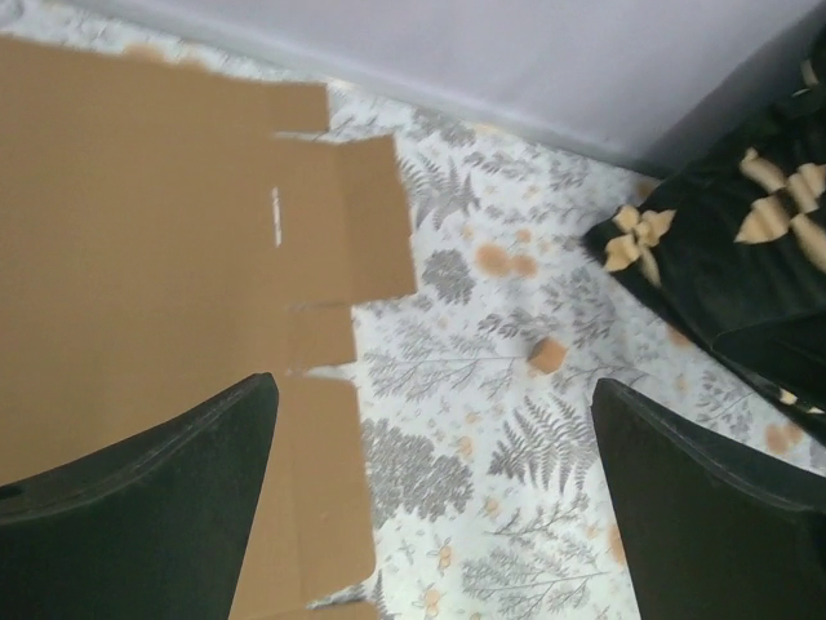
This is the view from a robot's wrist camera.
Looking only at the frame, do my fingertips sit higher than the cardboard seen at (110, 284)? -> no
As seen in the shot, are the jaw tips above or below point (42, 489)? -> above
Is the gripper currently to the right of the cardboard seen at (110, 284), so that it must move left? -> yes
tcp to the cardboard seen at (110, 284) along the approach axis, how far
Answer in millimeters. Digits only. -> 216
